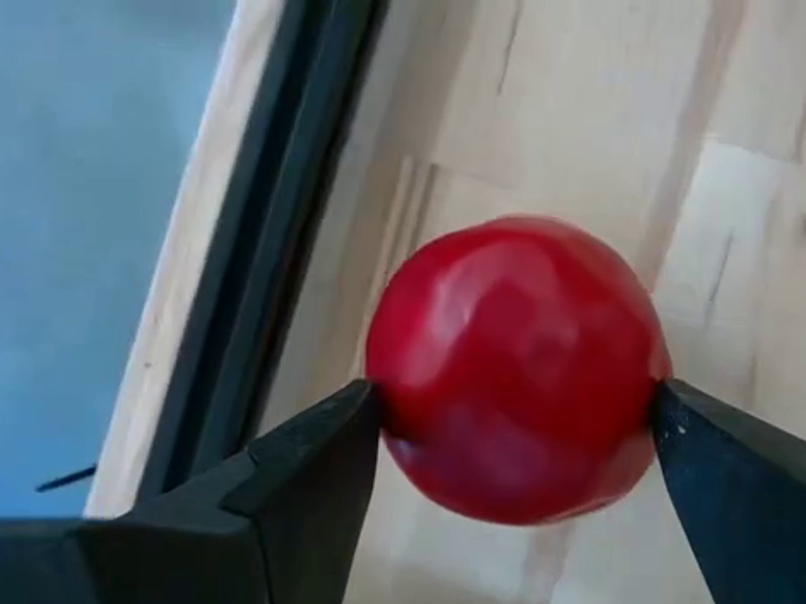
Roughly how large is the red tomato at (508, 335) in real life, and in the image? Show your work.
Real size ≈ 5.7 cm
Edge pixels: (478, 227), (560, 517)
Size in pixels = √((560 - 478)² + (517 - 227)²) = 301 px
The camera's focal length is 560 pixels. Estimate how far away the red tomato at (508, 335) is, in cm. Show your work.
Depth = focal length × real size / size in pixels = 560 × 5.7 / 301 = 10.6 cm
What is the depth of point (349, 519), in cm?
8.7
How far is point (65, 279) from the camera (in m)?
0.17
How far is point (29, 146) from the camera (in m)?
0.17
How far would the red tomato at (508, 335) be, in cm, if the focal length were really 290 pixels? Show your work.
Depth = focal length × real size / size in pixels = 290 × 5.7 / 301 = 5.5 cm
